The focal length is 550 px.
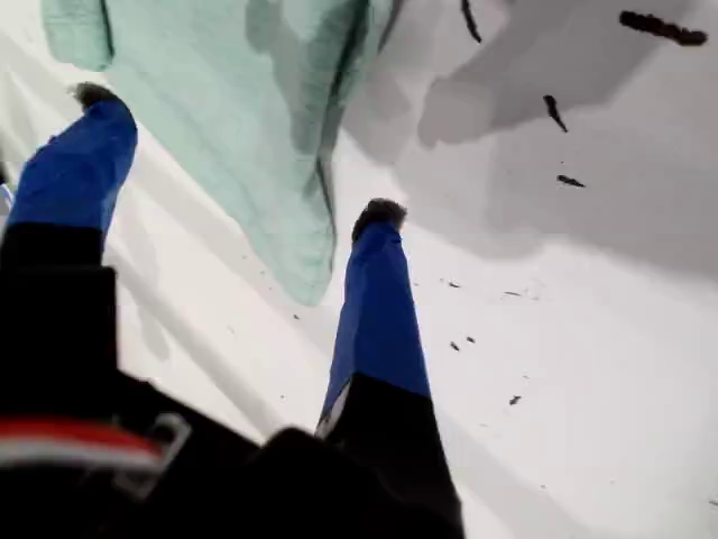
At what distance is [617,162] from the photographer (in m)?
0.131

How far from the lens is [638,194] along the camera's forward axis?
13.1 centimetres

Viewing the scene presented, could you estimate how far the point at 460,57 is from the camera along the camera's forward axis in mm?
147

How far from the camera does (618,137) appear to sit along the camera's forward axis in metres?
0.128

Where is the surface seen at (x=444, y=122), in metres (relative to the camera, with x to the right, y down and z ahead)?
(0.026, -0.043, 0.161)

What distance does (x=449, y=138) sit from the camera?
163mm

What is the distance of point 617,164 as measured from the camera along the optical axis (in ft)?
0.430

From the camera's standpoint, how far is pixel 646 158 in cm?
12.6

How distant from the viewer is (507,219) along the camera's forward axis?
0.532 feet

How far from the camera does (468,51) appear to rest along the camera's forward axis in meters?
0.145
